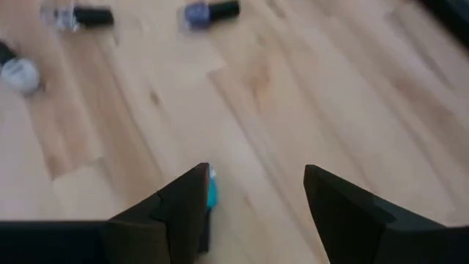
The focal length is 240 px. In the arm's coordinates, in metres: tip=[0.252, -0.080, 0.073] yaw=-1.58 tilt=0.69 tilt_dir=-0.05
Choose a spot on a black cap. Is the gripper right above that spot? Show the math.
Black cap: pixel (93, 17)
Spot straight below the gripper: (244, 191)
Gap right in the image ≈ -0.147 m
Gap up in the image ≈ 0.163 m
Image right, in the arm's axes = (cos(yaw), sin(yaw)) = (cos(-1.58), sin(-1.58)) = (-0.009, -1.000)
Image up, in the arm's axes = (-sin(yaw), cos(yaw)) = (1.000, -0.009)
Move = gap right × image right + gap up × image up = -0.147 × (-0.009, -1.000) + 0.163 × (1.000, -0.009) = (0.164, 0.146) m
New position = tip + move = (0.252, -0.080) + (0.164, 0.146) = (0.416, 0.066) m
Distance to move = √(0.164² + 0.146²) = 0.220 m
Lined up (within 0.02 m)? 0.220 ≥ 0.02, so no
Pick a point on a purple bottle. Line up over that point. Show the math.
Purple bottle: pixel (202, 13)
Spot straight below the gripper: (244, 191)
Gap right in the image ≈ -0.040 m
Gap up in the image ≈ 0.168 m
Image right, in the arm's axes = (cos(yaw), sin(yaw)) = (cos(-1.58), sin(-1.58)) = (-0.009, -1.000)
Image up, in the arm's axes = (-sin(yaw), cos(yaw)) = (1.000, -0.009)
Move = gap right × image right + gap up × image up = -0.040 × (-0.009, -1.000) + 0.168 × (1.000, -0.009) = (0.168, 0.038) m
New position = tip + move = (0.252, -0.080) + (0.168, 0.038) = (0.420, -0.042) m
Distance to move = √(0.168² + 0.038²) = 0.172 m
Lined up before the move (within 0.02 m)? 0.172 ≥ 0.02, so no
